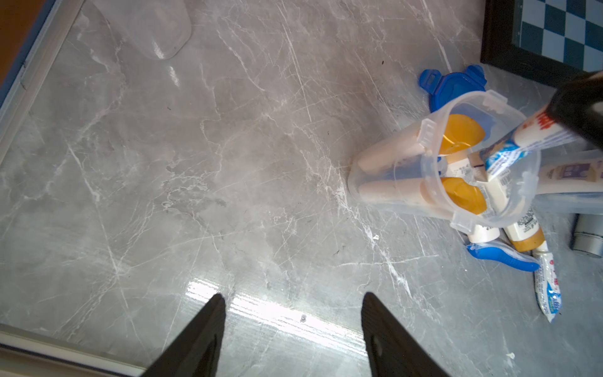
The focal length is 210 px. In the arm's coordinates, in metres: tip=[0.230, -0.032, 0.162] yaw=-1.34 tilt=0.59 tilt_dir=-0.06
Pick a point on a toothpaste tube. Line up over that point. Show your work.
Toothpaste tube: pixel (545, 276)
Spot straight below the gripper: (270, 245)
Error right in the image: about 0.373 m
Error up in the image: about -0.050 m
Image right, in the arm's axes = (cos(yaw), sin(yaw)) = (cos(-1.34), sin(-1.34)) = (0.229, -0.973)
Image up, in the arm's axes = (-sin(yaw), cos(yaw)) = (0.973, 0.229)
Move = error right * image right + error up * image up = 0.373 * (0.229, -0.973) + (-0.050) * (0.973, 0.229) = (0.037, -0.374) m
Goal = tip + move = (0.230, -0.032) + (0.037, -0.374) = (0.267, -0.406) m
Distance to move = sqrt(0.037^2 + (-0.374)^2) = 0.376 m
Lined up to begin with (within 0.02 m)? 0.376 >= 0.02, so no
